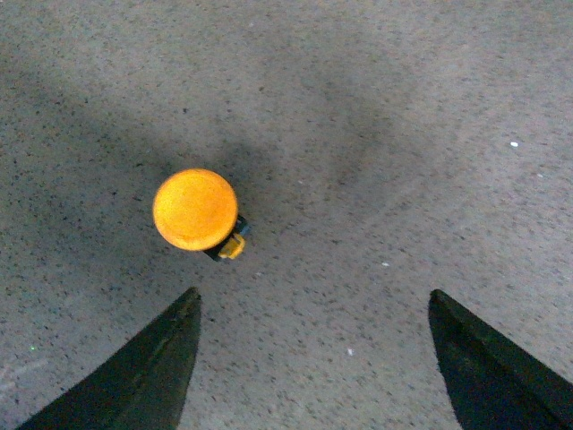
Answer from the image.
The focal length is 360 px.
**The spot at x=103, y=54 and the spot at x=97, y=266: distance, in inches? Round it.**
about 6 inches

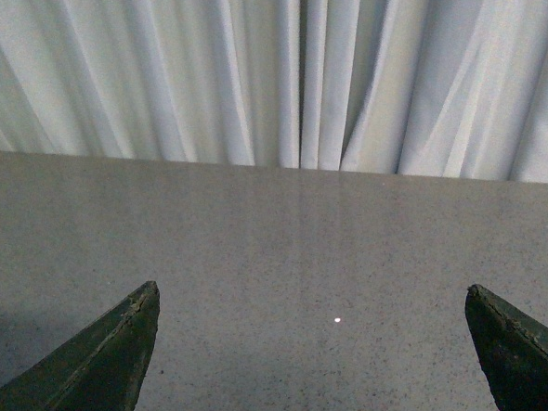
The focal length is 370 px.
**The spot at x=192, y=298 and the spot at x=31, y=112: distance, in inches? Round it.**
about 23 inches

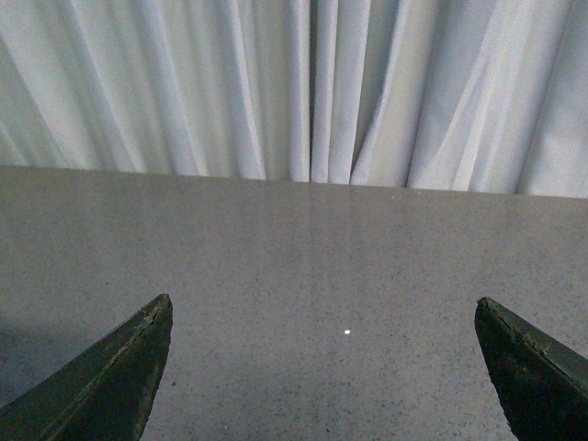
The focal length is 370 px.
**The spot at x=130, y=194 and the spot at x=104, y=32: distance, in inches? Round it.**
about 11 inches

